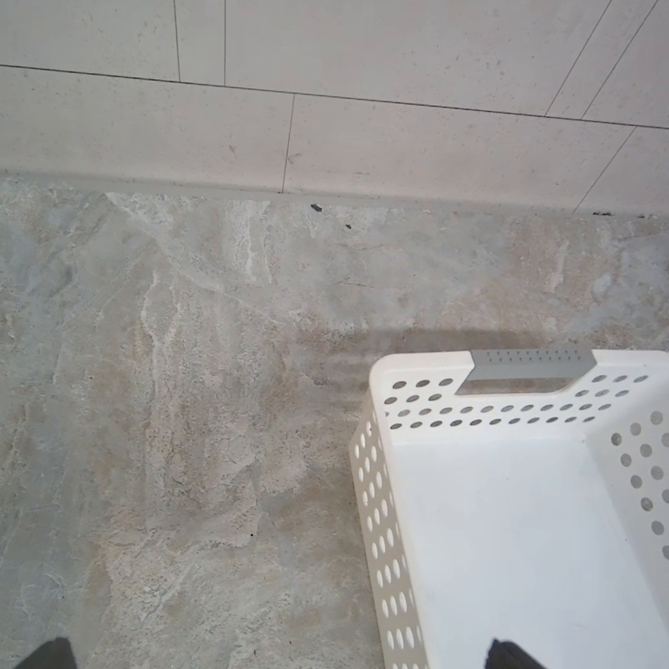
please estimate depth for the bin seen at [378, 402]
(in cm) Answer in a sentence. In camera coordinates, the bin seen at [378, 402] has a depth of 23.2 centimetres.
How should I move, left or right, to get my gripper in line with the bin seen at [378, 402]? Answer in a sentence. With the gripper as reference, the bin seen at [378, 402] sits to the right.
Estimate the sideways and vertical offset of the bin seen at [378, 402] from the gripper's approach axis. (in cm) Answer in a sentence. Aligning the claw with the bin seen at [378, 402] in gripper coordinates takes 4.6 centimetres right and 2.2 centimetres down.
